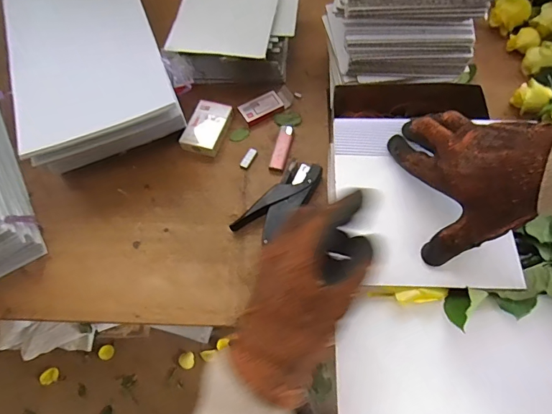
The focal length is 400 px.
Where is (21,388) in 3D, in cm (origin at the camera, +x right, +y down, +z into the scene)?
(-79.6, 57.0, 129.7)

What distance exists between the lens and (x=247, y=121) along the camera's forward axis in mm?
648

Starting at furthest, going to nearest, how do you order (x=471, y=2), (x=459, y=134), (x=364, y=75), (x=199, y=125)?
(x=199, y=125) > (x=364, y=75) > (x=471, y=2) > (x=459, y=134)

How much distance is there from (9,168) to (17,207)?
9.3cm

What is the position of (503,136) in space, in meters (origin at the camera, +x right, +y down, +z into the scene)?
(0.169, -0.052, 0.289)

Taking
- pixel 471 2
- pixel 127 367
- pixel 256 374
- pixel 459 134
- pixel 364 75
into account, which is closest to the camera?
pixel 256 374

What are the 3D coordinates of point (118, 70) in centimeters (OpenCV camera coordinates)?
(-23.6, -20.6, 61.3)

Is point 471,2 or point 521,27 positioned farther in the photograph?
point 521,27

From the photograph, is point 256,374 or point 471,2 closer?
point 256,374

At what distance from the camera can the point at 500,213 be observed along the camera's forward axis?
28.4cm

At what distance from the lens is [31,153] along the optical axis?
0.539 metres

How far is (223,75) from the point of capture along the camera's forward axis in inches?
26.93

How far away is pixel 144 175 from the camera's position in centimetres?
62.9

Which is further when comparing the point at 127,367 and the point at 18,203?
the point at 127,367

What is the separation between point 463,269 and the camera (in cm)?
33.7

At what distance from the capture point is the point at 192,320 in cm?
52.6

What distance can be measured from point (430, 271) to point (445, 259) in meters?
0.019

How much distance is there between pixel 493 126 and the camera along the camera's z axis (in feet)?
1.019

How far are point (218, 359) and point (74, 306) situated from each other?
14.09 inches

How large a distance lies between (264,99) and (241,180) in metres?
0.149

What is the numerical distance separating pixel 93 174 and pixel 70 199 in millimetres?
51

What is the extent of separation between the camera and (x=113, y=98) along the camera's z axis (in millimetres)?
596

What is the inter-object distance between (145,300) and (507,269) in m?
0.430
